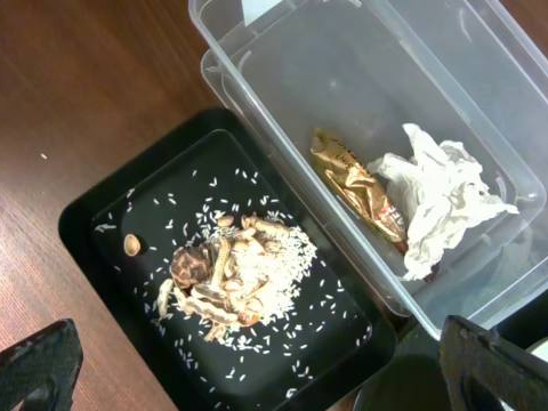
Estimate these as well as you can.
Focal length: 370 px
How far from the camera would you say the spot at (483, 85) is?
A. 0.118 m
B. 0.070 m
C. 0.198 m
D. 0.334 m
D

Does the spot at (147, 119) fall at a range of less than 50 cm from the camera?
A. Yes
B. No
A

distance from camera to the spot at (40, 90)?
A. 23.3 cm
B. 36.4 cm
B

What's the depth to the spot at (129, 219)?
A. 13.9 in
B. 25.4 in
A

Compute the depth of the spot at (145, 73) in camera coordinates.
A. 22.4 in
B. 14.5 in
B

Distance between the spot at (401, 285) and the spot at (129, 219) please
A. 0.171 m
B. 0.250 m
B

